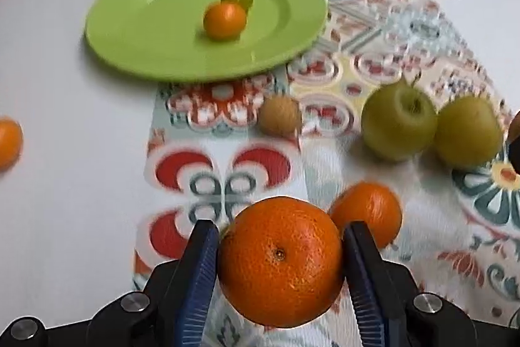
After mirroring the image horizontally, which of the two has the larger x coordinate, the green apple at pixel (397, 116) or the orange at pixel (279, 251)?

the orange

To touch the orange at pixel (279, 251), would the camera have to travel farther than the green apple is from it?

no

A person stands opposite the camera, facing it. Is 'reach left from the green apple' the right advice for getting the orange at pixel (279, 251)?

no

If pixel size alone were used to judge real size, would that method underestimate or overestimate the green apple relative to the orange at pixel (279, 251)?

underestimate

Sweeping a ruler's edge bottom-to-top across the picture, which object does it meet first, the green apple or the orange at pixel (279, 251)?

the orange

